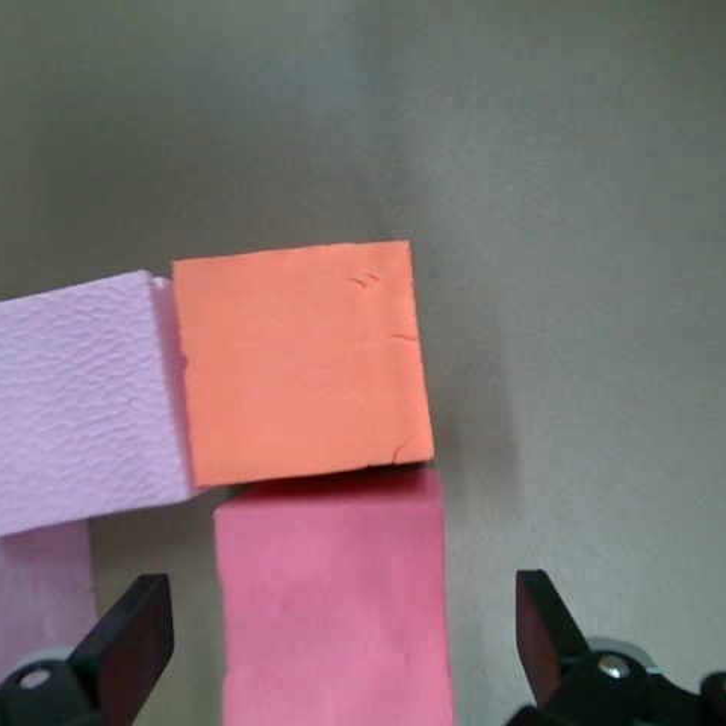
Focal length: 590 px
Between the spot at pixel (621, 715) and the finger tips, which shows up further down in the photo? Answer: The spot at pixel (621, 715).
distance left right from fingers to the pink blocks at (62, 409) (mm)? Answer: 71mm to the left.
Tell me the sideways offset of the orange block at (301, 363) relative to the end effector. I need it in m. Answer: 0.010m to the left.
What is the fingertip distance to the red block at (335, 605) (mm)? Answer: 22mm.
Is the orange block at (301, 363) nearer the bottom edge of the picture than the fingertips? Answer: No.
